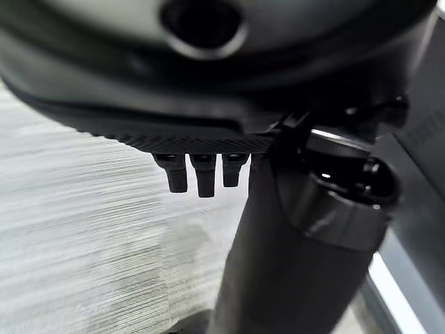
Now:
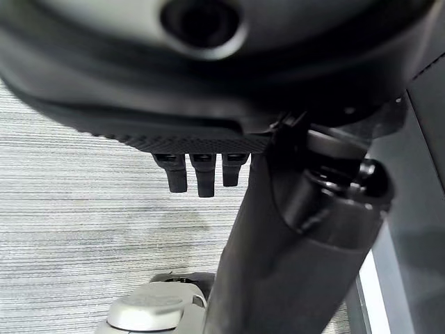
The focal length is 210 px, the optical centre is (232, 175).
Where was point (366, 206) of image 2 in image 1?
moved
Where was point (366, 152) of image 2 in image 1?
on the gripper
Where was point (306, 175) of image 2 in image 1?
on the gripper
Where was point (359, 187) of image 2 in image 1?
on the gripper
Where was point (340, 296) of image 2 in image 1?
on the gripper
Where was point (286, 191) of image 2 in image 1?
on the gripper
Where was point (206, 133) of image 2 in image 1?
on the gripper
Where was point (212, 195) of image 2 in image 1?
on the gripper
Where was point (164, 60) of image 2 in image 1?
on the gripper
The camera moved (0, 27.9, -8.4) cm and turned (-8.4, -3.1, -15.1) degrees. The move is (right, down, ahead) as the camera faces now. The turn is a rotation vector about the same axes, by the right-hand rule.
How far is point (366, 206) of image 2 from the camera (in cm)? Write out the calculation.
In image 1: it moved, so can't triangulate
Depth ≈ 6.3 cm
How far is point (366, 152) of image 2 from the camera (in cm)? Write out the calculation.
In image 1: it moves with the camera, so can't triangulate
Depth ≈ 6.8 cm
